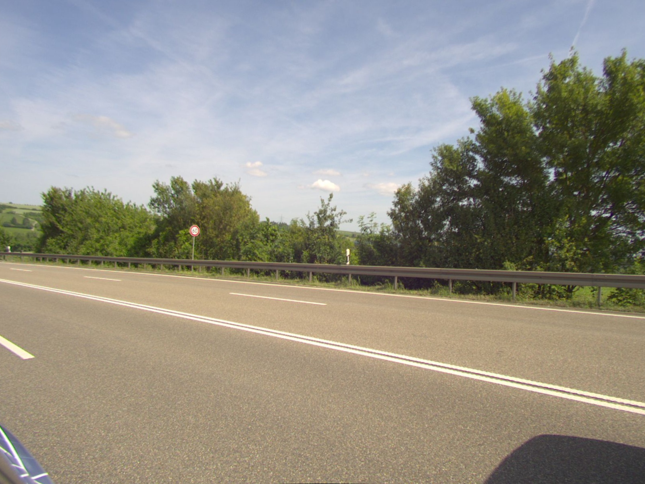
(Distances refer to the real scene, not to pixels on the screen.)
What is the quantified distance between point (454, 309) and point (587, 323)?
261 cm

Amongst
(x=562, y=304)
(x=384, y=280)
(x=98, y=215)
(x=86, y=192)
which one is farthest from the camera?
(x=86, y=192)

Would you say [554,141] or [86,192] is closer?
[554,141]

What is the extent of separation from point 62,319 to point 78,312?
3.54ft

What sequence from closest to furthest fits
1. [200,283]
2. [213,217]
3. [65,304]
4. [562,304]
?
[562,304] < [65,304] < [200,283] < [213,217]

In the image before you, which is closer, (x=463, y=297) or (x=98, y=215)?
(x=463, y=297)

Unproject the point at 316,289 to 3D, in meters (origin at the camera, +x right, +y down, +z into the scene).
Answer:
(-0.22, 1.69, 14.66)

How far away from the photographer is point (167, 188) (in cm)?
2896

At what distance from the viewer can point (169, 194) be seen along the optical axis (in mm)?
28364

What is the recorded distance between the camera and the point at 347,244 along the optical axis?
20.0m

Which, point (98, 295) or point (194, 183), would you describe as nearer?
point (98, 295)

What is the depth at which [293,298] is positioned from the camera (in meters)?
11.9

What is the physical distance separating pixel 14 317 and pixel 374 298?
8.91 meters

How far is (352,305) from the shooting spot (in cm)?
1047

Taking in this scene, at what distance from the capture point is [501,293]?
11.7 meters

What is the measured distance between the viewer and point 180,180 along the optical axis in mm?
28460

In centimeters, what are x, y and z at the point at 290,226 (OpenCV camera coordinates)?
(-197, -95, 2500)

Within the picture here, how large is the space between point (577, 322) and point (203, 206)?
77.9 feet

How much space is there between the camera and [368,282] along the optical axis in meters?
16.8

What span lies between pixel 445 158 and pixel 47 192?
1667 inches

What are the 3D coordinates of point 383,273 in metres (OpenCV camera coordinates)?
(2.10, 1.05, 13.83)

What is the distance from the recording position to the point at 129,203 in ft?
131

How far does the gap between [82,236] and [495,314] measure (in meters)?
37.7
